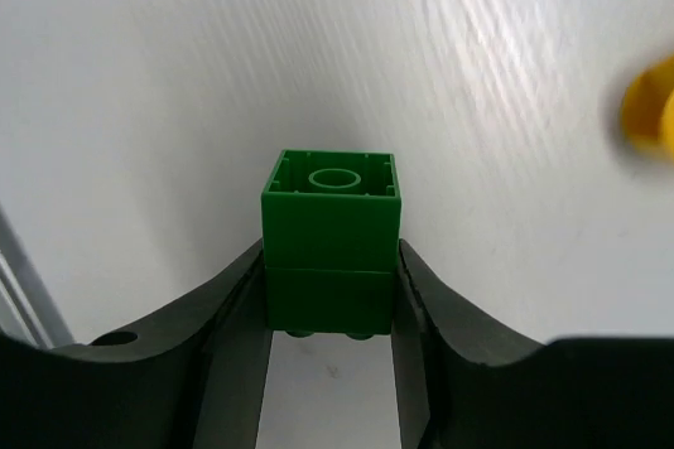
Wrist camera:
### The small green studded plastic brick at (331, 203) — how wide is it in reality (m)? Answer in JSON.
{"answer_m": 0.032}

### I need the length of the small green studded plastic brick at (331, 203). I need it in m. Answer in JSON.
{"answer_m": 0.047}

